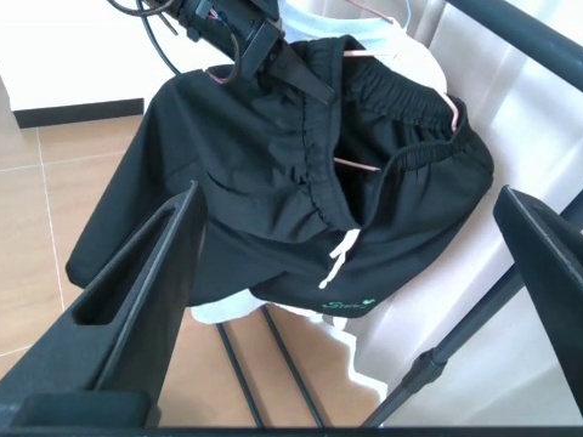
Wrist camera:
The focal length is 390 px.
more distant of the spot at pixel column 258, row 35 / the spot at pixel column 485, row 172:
The spot at pixel column 485, row 172.
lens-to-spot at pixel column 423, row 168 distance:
53.3 centimetres.
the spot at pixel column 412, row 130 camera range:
54.6 centimetres.
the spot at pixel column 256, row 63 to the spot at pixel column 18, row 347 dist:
114.6 centimetres.
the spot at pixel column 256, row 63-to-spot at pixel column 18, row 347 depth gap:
72.9 centimetres.
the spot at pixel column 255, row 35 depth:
39.7 centimetres.
